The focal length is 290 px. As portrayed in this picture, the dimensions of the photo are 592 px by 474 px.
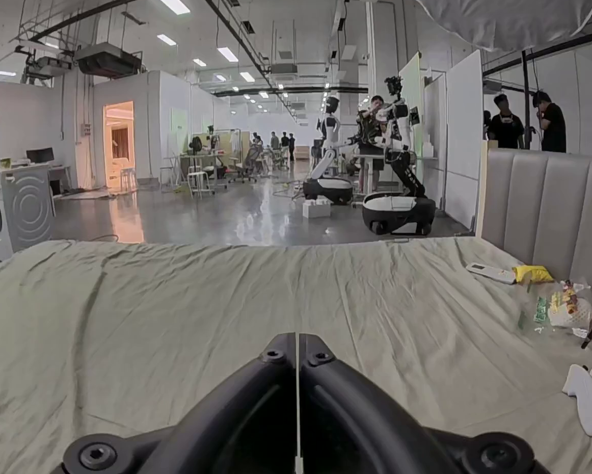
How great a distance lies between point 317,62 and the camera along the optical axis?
682.2cm

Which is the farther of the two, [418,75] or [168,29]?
[168,29]

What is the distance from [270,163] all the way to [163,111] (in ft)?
9.994

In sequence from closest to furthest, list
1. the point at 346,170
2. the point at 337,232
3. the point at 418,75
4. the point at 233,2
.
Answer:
the point at 337,232 → the point at 418,75 → the point at 346,170 → the point at 233,2

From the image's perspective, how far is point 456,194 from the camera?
2.867 m

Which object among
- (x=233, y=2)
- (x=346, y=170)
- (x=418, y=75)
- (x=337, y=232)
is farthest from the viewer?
(x=233, y=2)

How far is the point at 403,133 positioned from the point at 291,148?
4.565m

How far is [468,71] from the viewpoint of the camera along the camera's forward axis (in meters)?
2.172

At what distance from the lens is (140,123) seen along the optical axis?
6.287m

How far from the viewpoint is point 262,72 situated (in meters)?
6.883

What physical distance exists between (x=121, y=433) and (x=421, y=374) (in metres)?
0.447

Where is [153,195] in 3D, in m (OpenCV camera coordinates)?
(-2.931, -0.802, 5.450)

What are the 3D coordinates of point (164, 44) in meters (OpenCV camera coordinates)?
(-3.569, -5.072, 6.079)

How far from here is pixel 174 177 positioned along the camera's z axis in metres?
6.699

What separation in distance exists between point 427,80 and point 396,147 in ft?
6.843

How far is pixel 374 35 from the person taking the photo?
16.294 ft

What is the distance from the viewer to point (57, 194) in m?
5.596

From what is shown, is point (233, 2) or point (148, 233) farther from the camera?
point (233, 2)

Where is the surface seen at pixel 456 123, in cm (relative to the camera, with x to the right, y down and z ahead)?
(176.5, -121.2, 268.2)

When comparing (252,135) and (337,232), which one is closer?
(337,232)

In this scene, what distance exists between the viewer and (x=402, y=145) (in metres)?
2.391

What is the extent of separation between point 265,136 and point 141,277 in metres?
6.765

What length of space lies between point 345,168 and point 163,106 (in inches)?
196.11
